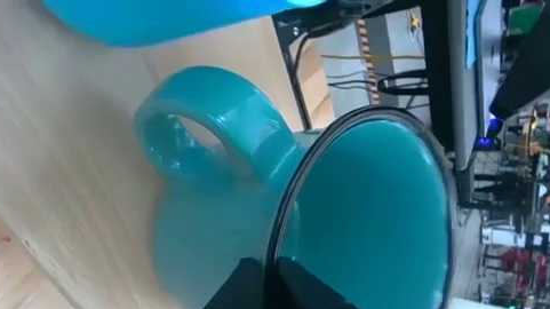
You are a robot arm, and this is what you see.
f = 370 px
**Question:** If the photo were cut along a vertical line running between the blue mug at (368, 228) and the handle, which piece would hold the blue mug, the left or right one?
**Answer:** right

**Question:** If this photo were mirrored horizontally, on which side of the gripper would the blue mug appear, left or right?
**Answer:** left

**Question:** If detections are sorted by top-left-origin y in descending order, which comes first, the handle or the blue mug?
**Answer:** the blue mug

